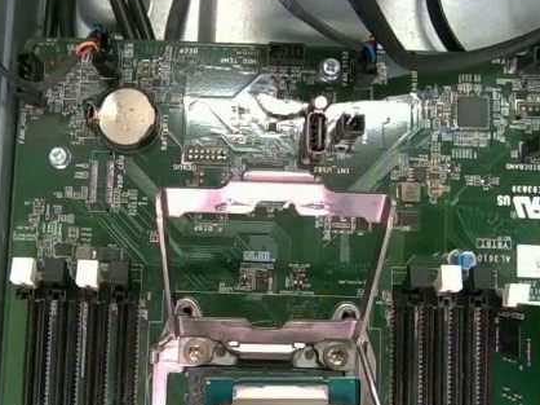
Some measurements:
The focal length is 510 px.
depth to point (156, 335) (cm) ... 17.2
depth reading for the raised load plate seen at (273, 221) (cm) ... 18.1
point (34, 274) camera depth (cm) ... 15.9
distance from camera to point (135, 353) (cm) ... 16.9
